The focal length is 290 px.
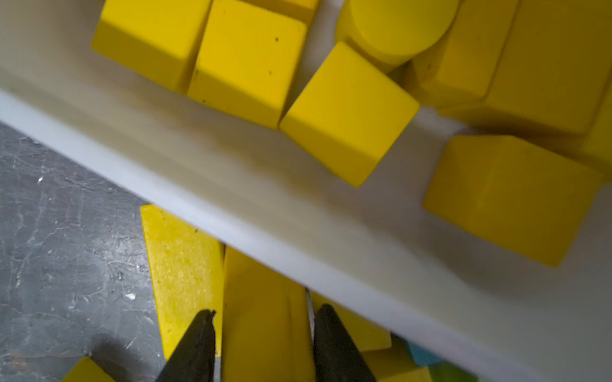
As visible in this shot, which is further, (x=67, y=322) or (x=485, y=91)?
(x=67, y=322)

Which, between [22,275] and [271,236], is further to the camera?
[22,275]

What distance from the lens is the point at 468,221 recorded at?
97 mm

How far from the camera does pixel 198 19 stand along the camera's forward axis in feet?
0.260

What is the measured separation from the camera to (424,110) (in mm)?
117

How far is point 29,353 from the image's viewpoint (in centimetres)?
12.2

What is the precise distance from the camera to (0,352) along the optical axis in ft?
0.395

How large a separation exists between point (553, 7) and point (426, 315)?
9.0 centimetres

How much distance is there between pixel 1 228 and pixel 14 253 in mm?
12

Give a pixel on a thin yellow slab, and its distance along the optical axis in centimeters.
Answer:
[182,273], 10.4 centimeters

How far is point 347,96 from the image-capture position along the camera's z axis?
8.7cm

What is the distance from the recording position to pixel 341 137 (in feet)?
0.287

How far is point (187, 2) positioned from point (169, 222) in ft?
0.232

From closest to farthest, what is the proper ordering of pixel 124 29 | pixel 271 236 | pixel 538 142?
pixel 271 236
pixel 124 29
pixel 538 142

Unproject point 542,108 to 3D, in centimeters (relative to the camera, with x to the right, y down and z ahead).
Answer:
(6.7, -2.3, 9.3)

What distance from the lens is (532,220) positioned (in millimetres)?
97

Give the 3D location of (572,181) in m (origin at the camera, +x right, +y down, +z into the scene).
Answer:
(0.075, -0.003, 0.096)

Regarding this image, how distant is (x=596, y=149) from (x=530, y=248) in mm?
31

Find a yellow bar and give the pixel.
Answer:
(263, 275)
